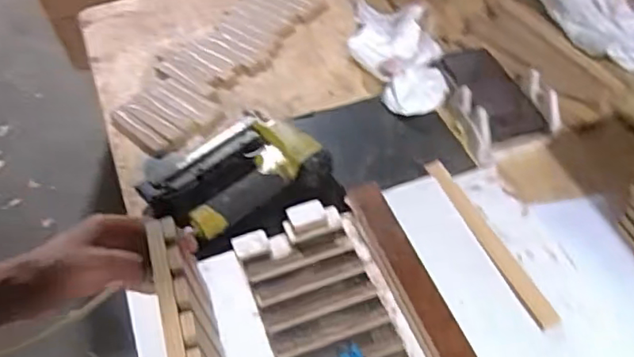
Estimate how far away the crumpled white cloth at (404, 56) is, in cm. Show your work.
Edge pixels: (362, 0), (411, 117)
True span ≈ 18.3 cm
Apparent span = √((411 - 362)² + (117 - 0)²) = 127 px
Focal length ≈ 580 px
Depth = focal length · true span / apparent span = 580 · 18.3 / 127 = 83.6 cm
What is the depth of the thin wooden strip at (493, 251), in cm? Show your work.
Edge pixels: (430, 163), (553, 327)
True span ≈ 21.6 cm
Apparent span = √((553 - 430)² + (327 - 163)²) = 205 px
Depth = focal length · true span / apparent span = 580 · 21.6 / 205 = 61.1 cm
